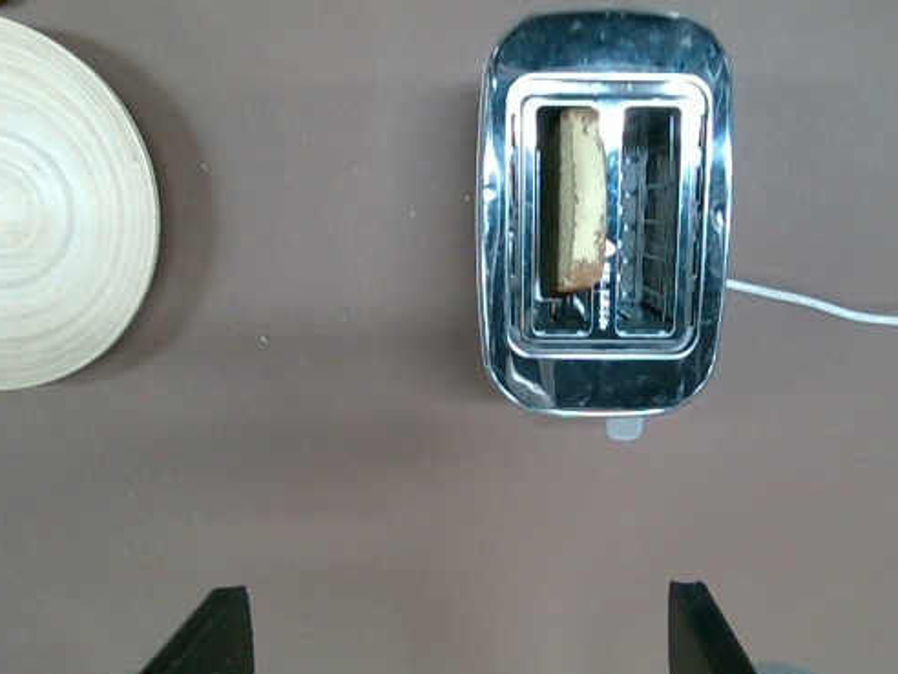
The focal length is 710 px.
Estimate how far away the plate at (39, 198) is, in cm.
57.4
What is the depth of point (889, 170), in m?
0.60
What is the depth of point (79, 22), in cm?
58.0
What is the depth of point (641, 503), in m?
0.65
